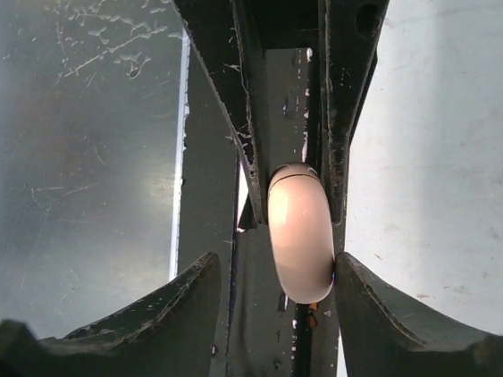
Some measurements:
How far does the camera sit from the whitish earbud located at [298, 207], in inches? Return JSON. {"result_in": 5.2}
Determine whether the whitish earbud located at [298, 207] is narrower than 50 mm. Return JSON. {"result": true}
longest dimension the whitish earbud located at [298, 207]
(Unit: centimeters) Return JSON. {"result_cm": 5.3}
